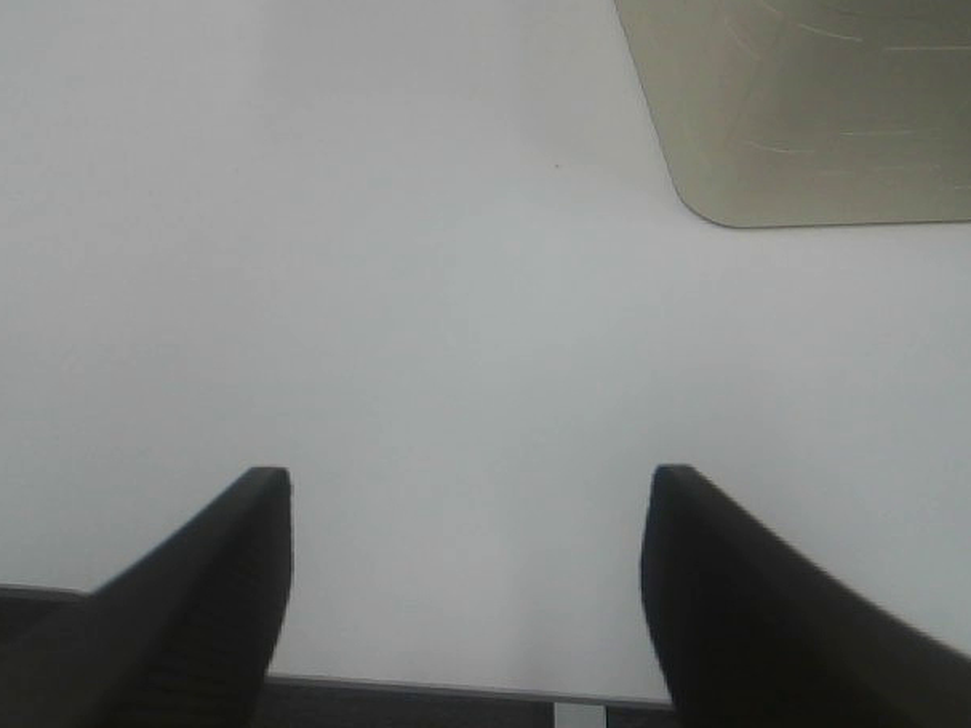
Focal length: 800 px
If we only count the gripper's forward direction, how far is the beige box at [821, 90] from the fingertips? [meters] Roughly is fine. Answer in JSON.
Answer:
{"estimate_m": 0.25}
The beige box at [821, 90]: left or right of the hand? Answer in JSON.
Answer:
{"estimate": "right"}
